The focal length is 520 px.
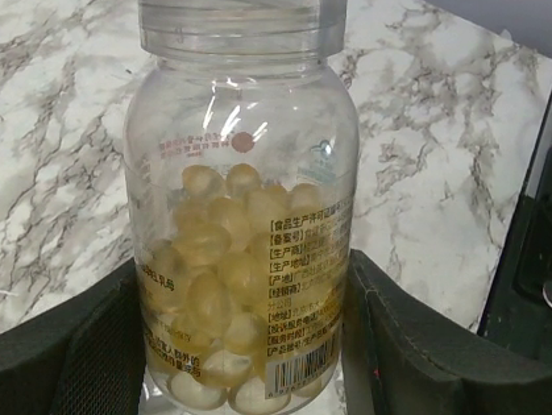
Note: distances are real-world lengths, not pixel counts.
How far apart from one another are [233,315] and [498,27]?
696 millimetres

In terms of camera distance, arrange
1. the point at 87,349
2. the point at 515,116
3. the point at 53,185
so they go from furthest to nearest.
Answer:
1. the point at 515,116
2. the point at 53,185
3. the point at 87,349

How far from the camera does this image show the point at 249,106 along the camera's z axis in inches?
3.45

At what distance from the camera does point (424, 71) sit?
1.849ft

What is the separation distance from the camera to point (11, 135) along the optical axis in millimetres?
416

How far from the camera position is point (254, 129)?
0.289ft

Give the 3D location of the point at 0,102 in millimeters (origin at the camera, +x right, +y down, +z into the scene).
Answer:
(-234, -90, 434)

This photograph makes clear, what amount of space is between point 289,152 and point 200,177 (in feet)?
0.053

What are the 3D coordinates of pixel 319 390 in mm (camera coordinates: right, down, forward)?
(10, 43, 122)

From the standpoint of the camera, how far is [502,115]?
0.542 m

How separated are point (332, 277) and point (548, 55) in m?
0.692

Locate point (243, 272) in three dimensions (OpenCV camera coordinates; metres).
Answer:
(-0.006, 0.012, 0.097)

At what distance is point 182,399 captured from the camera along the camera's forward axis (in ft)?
0.370

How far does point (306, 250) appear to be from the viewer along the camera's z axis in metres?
0.100

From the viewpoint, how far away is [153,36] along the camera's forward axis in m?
0.087

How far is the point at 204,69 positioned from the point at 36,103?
40.9 cm

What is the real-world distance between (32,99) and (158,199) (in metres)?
0.406

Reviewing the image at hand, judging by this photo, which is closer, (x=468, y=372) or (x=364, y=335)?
(x=468, y=372)

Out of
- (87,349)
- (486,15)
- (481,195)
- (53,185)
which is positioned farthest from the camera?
(486,15)

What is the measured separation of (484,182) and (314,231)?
16.77 inches

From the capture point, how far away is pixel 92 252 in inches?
14.54

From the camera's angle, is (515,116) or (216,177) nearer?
(216,177)

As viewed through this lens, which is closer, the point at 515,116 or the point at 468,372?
the point at 468,372
